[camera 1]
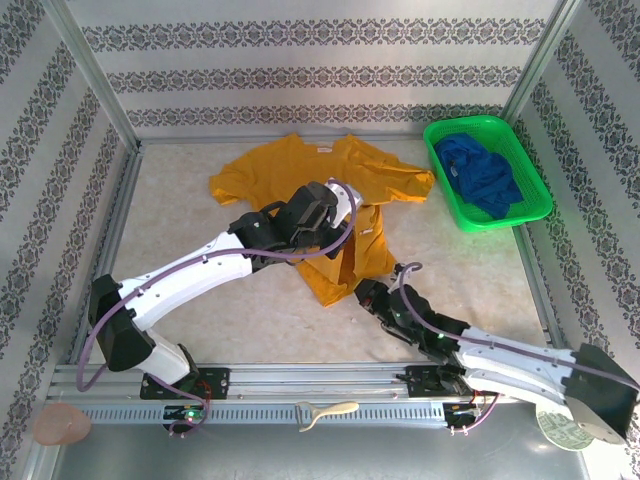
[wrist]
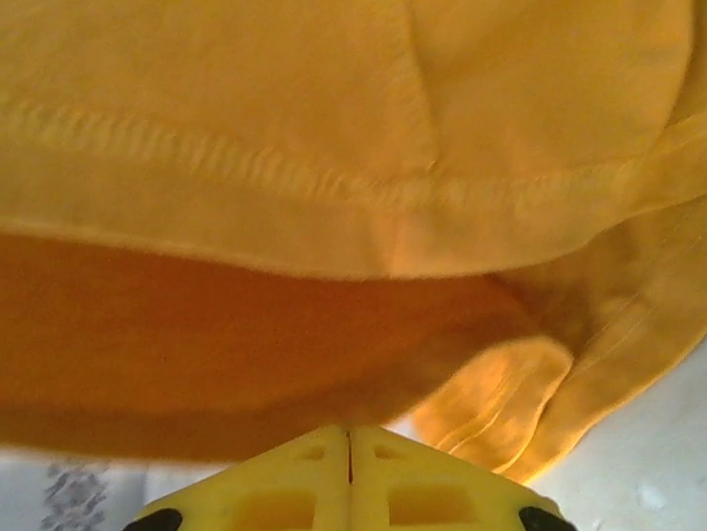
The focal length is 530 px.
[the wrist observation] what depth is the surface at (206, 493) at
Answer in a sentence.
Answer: From the lens, the surface at (206, 493) is about 7 centimeters away.
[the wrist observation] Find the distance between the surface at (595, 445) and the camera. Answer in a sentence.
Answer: From where the picture was taken, the surface at (595, 445) is about 16 centimeters away.
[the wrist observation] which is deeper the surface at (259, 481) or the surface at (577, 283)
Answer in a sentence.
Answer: Between the surface at (577, 283) and the surface at (259, 481), the one that lies farther from the camera is the surface at (577, 283).
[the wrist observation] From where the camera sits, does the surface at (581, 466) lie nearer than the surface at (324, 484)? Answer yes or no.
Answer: No.
